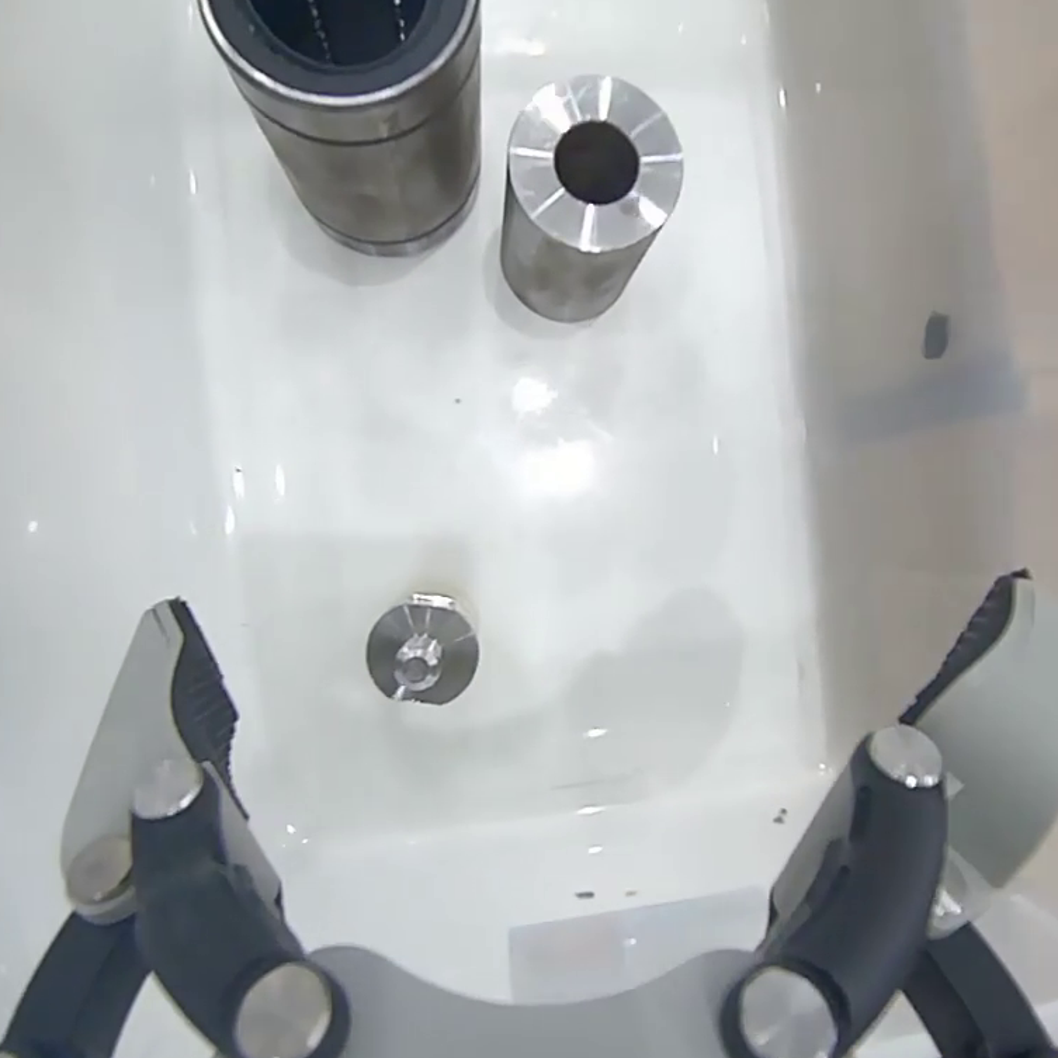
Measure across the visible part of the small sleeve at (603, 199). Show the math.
True span ≈ 3.7 cm
Opposite edges: (506, 194), (677, 204)
Apparent span = √((677 - 506)² + (204 - 194)²) = 171 px
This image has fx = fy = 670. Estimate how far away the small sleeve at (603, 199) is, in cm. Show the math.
Distance = focal length · true span / apparent span = 670 · 3.7 / 171 = 14.5 cm
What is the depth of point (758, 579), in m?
0.201
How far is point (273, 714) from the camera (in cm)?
18.7
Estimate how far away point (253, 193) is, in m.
0.179
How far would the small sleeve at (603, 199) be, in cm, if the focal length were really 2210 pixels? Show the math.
Distance = focal length · true span / apparent span = 2210 · 3.7 / 171 = 47.8 cm
